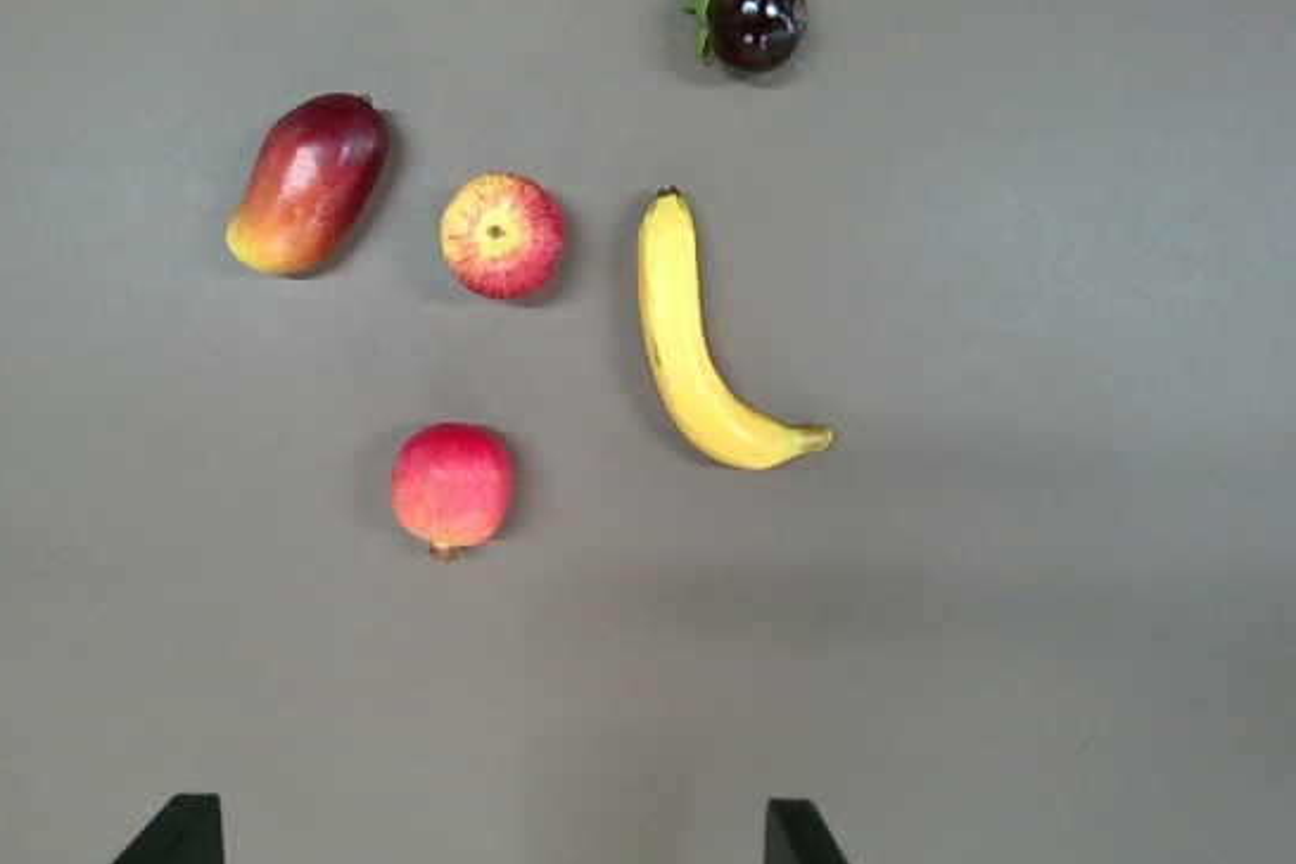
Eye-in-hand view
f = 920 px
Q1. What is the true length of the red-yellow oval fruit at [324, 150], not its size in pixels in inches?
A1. 4.5

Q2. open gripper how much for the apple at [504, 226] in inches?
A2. 2.8

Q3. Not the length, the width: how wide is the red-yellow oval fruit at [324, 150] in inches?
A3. 2.5

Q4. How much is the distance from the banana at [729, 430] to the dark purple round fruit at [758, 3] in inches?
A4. 9.6

